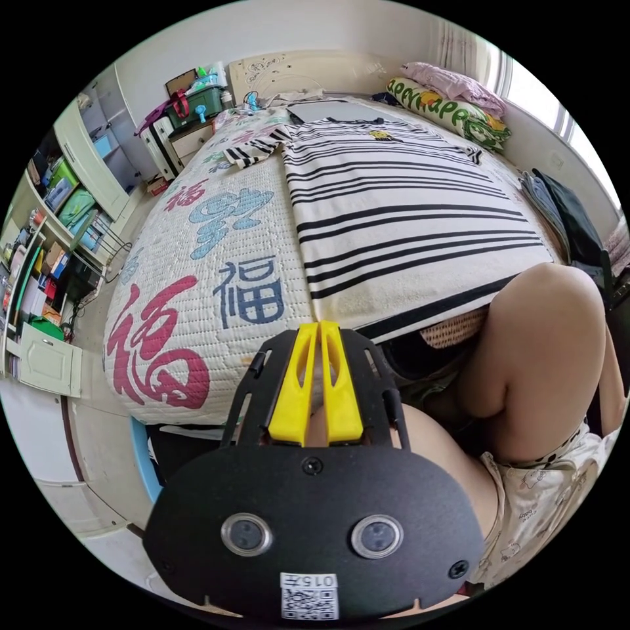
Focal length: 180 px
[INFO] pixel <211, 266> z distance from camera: 26 centimeters
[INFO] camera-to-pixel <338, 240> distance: 26 centimeters
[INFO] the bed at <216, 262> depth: 27 centimeters
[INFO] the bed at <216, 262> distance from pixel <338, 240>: 20 centimeters
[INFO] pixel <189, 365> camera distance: 22 centimeters
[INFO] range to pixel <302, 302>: 23 centimeters
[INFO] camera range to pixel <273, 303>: 24 centimeters
